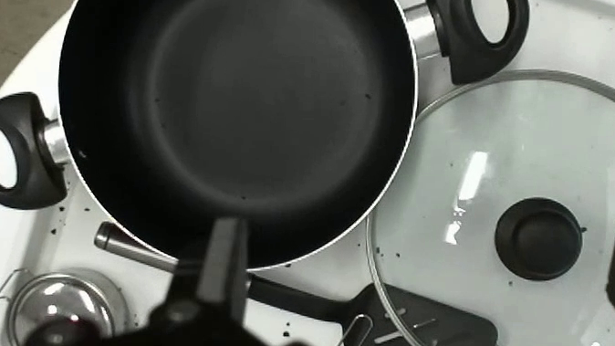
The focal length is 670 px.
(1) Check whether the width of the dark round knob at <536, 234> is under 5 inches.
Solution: Yes.
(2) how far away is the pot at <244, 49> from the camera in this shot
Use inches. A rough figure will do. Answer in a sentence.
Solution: The distance between the lens and the pot at <244, 49> is 22 inches.
